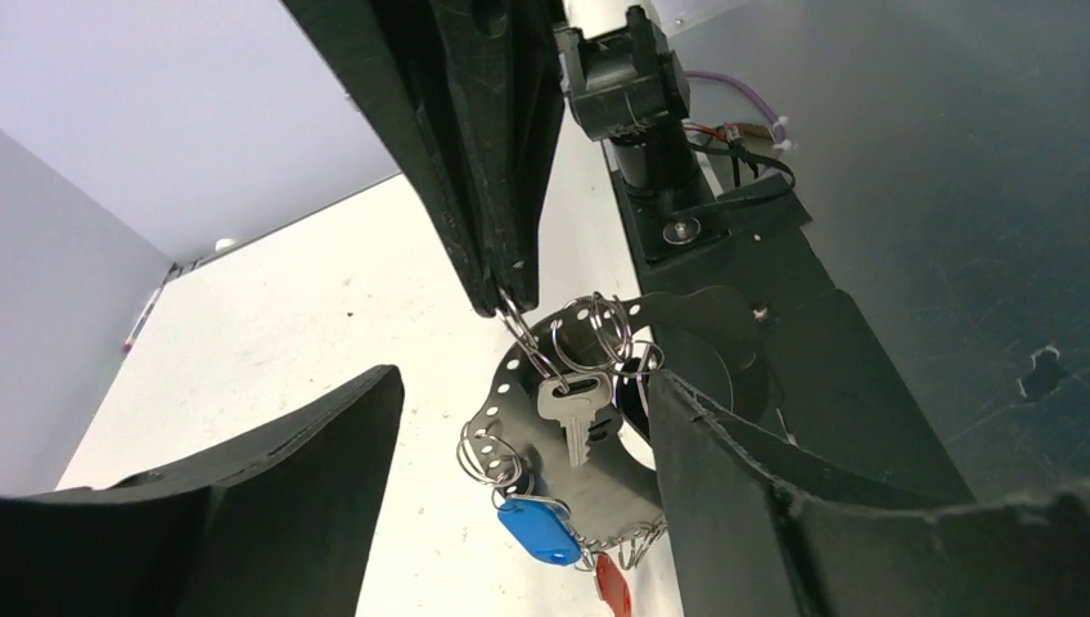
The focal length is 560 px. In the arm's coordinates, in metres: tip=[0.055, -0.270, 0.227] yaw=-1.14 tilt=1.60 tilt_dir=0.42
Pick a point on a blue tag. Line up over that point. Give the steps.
Blue tag: at (539, 521)
Going straight down, the gripper lands at: (574, 443)
Offset right in the picture ≈ -0.027 m
Offset up in the picture ≈ -0.010 m
Picture right, in the arm's axes = (cos(yaw), sin(yaw)) = (cos(-1.14), sin(-1.14)) = (0.418, -0.909)
Picture up, in the arm's axes = (-sin(yaw), cos(yaw)) = (0.909, 0.418)
Move = offset right * picture right + offset up * picture up = -0.027 * (0.418, -0.909) + (-0.010) * (0.909, 0.418) = (-0.020, 0.020) m
Target = tip + move = (0.055, -0.270) + (-0.020, 0.020) = (0.035, -0.250) m
Distance to move = sqrt((-0.020)^2 + 0.020^2) = 0.028 m
Already lined up (within 0.02 m)? 0.028 >= 0.02, so no
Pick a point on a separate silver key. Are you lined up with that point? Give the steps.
Separate silver key: at (573, 408)
Going straight down, the gripper lands at: (574, 443)
Offset right in the picture ≈ 0.005 m
Offset up in the picture ≈ 0.006 m
Picture right, in the arm's axes = (cos(yaw), sin(yaw)) = (cos(-1.14), sin(-1.14)) = (0.418, -0.909)
Picture up, in the arm's axes = (-sin(yaw), cos(yaw)) = (0.909, 0.418)
Move = offset right * picture right + offset up * picture up = 0.005 * (0.418, -0.909) + 0.006 * (0.909, 0.418) = (0.008, -0.002) m
Target = tip + move = (0.055, -0.270) + (0.008, -0.002) = (0.063, -0.272) m
Distance to move = sqrt(0.008^2 + (-0.002)^2) = 0.008 m
Lined up (within 0.02 m)? 0.008 < 0.02, so yes
